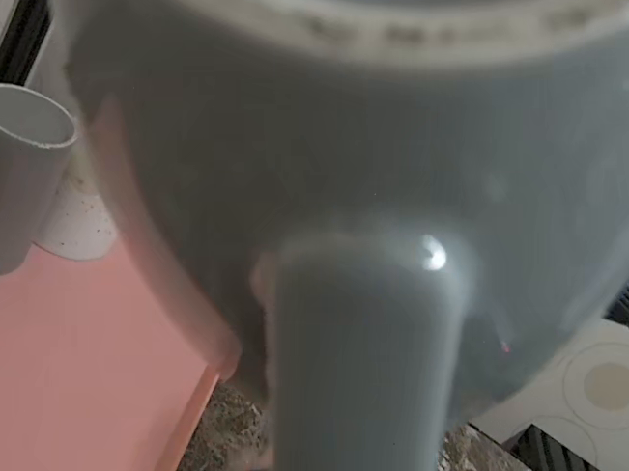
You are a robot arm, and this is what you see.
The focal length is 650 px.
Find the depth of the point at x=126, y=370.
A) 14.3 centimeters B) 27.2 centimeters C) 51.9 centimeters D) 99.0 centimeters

C)

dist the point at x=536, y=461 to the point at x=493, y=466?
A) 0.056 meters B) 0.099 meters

B)

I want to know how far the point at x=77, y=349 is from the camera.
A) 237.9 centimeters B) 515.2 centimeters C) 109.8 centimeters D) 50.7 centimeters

D)

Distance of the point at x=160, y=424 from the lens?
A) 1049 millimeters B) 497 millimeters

B)

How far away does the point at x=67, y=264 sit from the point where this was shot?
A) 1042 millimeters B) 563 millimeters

B)

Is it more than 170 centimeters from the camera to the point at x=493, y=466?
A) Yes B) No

B)

